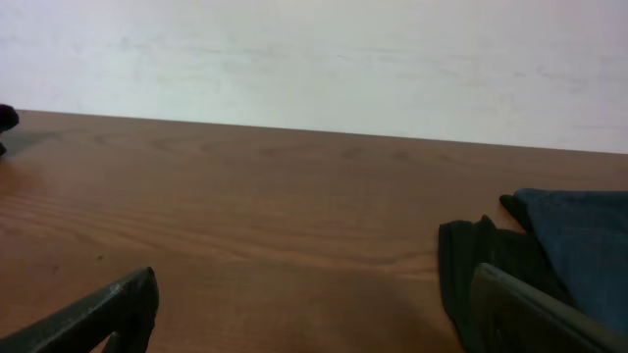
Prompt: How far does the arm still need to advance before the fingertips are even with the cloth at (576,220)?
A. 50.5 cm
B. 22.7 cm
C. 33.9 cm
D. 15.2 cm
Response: B

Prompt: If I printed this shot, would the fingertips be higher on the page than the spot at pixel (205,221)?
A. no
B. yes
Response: A

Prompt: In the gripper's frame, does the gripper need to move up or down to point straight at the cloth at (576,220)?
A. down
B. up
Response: A

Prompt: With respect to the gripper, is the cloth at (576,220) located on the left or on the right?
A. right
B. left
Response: A

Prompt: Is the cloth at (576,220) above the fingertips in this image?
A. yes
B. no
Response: A

